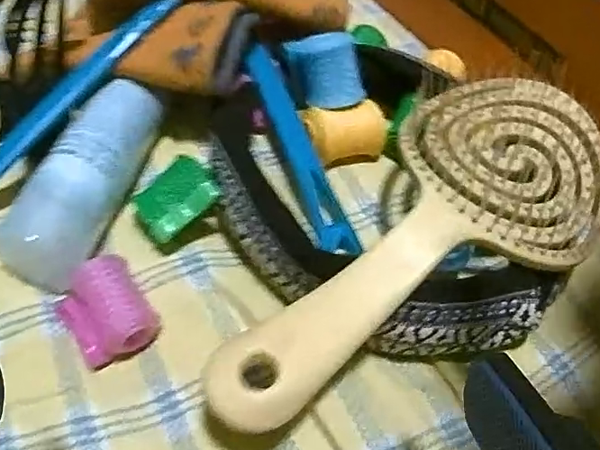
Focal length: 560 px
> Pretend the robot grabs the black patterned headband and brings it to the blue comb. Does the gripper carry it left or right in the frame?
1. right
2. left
2. left
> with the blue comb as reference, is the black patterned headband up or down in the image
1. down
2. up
1. down
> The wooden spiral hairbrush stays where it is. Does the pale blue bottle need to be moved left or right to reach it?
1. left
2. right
2. right
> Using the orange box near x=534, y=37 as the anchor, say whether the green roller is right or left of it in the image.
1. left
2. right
1. left
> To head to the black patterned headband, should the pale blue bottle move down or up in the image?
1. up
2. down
2. down
